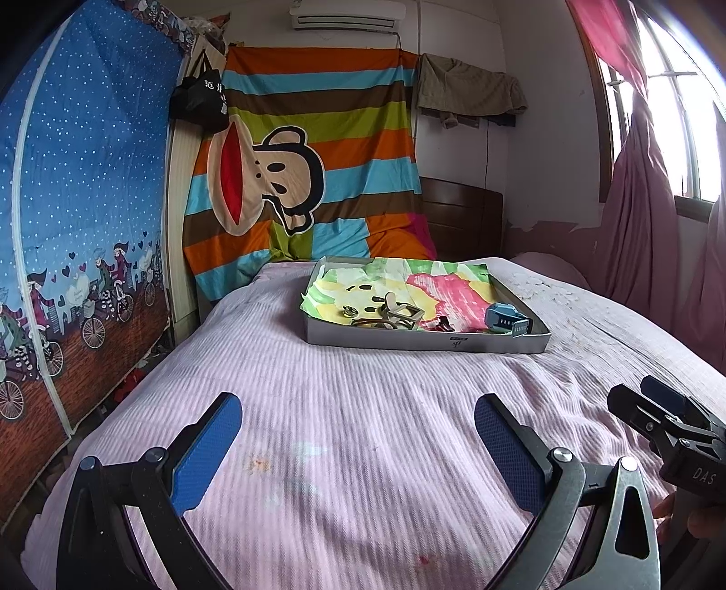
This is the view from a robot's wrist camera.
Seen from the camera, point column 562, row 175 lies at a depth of 108.6 cm.
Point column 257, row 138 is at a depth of 125.1 cm.
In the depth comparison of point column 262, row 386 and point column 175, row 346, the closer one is point column 262, row 386.
